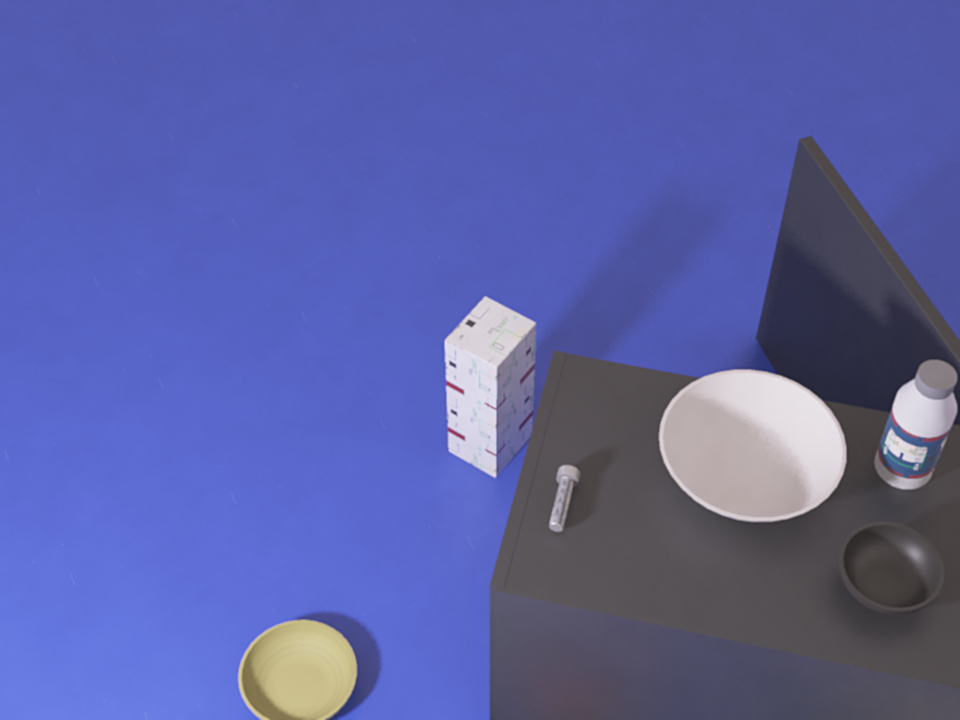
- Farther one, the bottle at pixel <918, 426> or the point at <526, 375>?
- The point at <526, 375>
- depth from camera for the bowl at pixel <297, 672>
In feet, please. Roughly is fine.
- About 5 ft
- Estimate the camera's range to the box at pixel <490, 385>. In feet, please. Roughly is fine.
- About 5 ft
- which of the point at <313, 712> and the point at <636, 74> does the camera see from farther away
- The point at <636, 74>
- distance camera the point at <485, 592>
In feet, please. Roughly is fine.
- About 5 ft
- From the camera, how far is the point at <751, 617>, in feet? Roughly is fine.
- About 4 ft
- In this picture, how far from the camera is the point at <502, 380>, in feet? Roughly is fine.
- About 5 ft
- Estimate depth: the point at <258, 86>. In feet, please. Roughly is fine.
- About 7 ft
